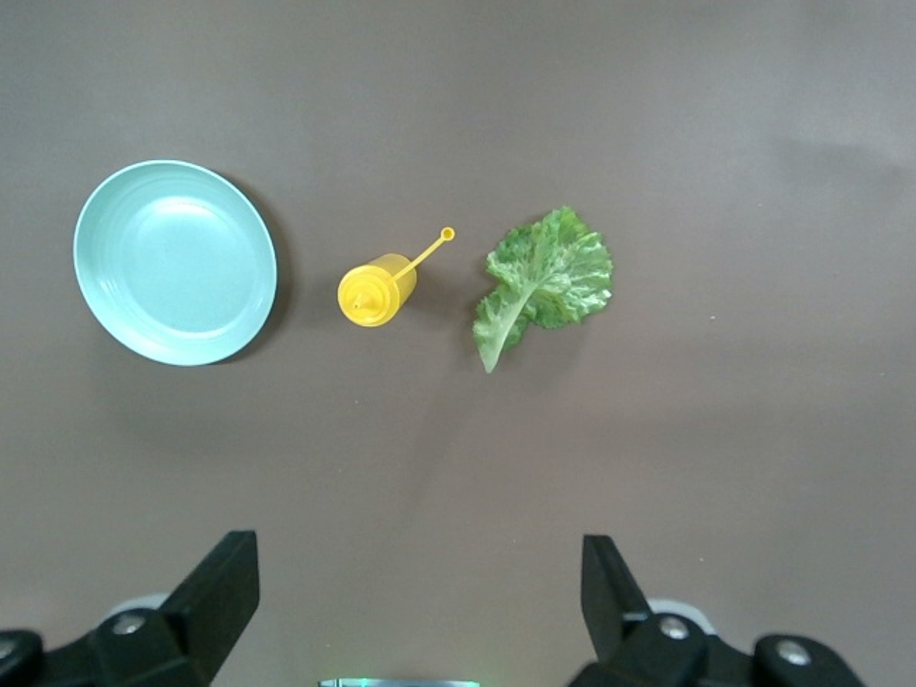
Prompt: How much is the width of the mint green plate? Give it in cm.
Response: Approximately 19.9 cm.

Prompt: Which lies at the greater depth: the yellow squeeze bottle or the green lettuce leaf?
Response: The green lettuce leaf.

